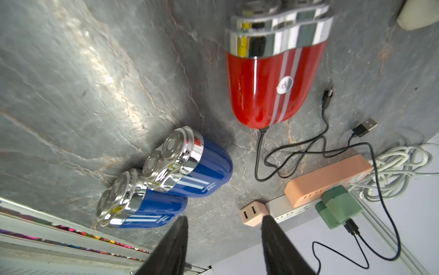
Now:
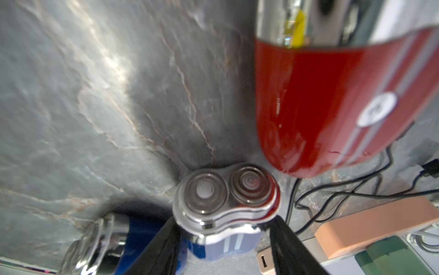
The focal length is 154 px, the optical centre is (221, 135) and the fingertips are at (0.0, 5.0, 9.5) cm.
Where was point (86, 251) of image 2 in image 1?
[121, 190]
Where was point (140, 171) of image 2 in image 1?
[153, 135]
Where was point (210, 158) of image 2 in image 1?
[201, 124]
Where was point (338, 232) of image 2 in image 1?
[299, 185]
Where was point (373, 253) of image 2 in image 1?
[325, 200]
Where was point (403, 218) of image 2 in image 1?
[345, 171]
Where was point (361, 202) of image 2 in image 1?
[316, 162]
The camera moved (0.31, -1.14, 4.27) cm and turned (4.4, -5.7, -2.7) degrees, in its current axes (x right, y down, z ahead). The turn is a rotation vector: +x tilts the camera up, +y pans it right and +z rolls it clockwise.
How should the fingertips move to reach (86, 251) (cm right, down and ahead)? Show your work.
Same point in image 1: (121, 190)
Lens distortion: small
Corrected for the turn = (121, 190) rotated by (-4.4, 5.7, 2.7) degrees = (136, 196)
Shift in y = 196 - 251 = -55 px
Pixels from centre = 196 - 135 = 61 px
Depth = (focal length * move down - pixels from centre * move ahead) / shift = (154 * (-1.14) - 61 * 4.27) / (-55) = (-175.56 - 260.47) / (-55) = -436.03 / (-55) = 7.9 cm
Right of the camera: about -7.0 cm
Down from the camera: about 5.6 cm
Offset = (right, down, depth) - fingertips = (-7.0, 5.6, 7.9) - (0.0, 5.0, 9.5) = (-7.0, 0.6, -1.6) cm
Between the fingers? no
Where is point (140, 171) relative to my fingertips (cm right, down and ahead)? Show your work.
Same point in image 1: (153, 135)
Lens distortion: small
Corrected for the turn = (153, 135) rotated by (-4.4, 5.7, 2.7) degrees = (170, 144)
Shift in x = 170 - 140 = 30 px
Pixels from centre = 170 - 221 = -51 px
Depth = (focal length * move right - pixels from centre * move ahead) / shift = (154 * 0.31 - (-51) * 4.27) / 30 = (47.74 - (-217.77)) / 30 = 265.51 / 30 = 8.9 cm
Right of the camera: about -4.7 cm
Down from the camera: about 1.9 cm
Offset = (right, down, depth) - fingertips = (-4.7, 1.9, 8.9) - (0.0, 5.0, 9.5) = (-4.7, -3.1, -0.6) cm
Between the fingers? no
